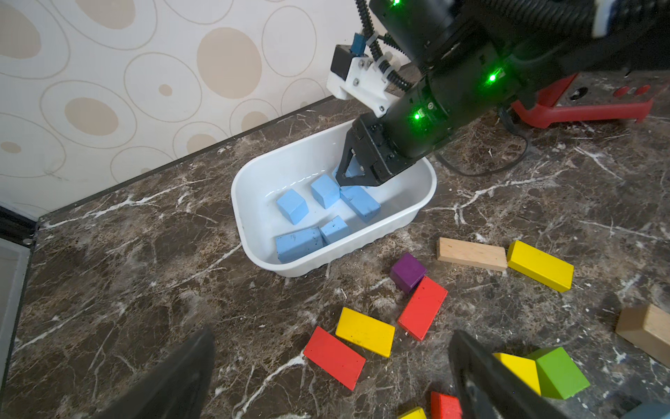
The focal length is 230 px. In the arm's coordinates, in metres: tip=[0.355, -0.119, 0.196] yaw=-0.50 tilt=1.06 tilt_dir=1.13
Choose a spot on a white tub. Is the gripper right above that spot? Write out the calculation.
White tub: at (290, 156)
Where the gripper would land: (349, 362)
Gap right in the picture ≈ -0.076 m
Gap up in the picture ≈ 0.239 m
Picture right, in the arm's axes = (cos(yaw), sin(yaw)) = (cos(-0.50), sin(-0.50)) = (0.878, -0.479)
Picture up, in the arm's axes = (-sin(yaw), cos(yaw)) = (0.479, 0.878)
Move = gap right × picture right + gap up × picture up = -0.076 × (0.878, -0.479) + 0.239 × (0.479, 0.878) = (0.048, 0.246) m
New position = tip + move = (0.355, -0.119) + (0.048, 0.246) = (0.403, 0.127) m
Length of the move = √(0.048² + 0.246²) = 0.251 m
Lined up (within 0.02 m)? 0.251 ≥ 0.02, so no
